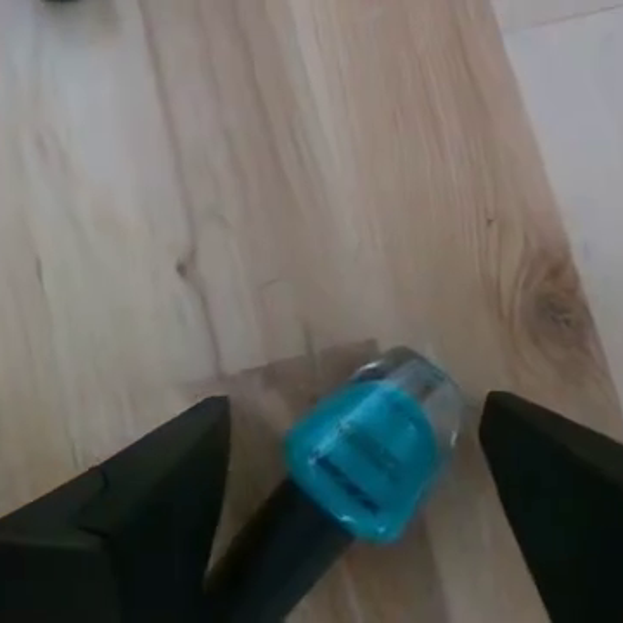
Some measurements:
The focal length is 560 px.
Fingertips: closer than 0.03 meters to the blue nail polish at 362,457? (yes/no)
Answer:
yes
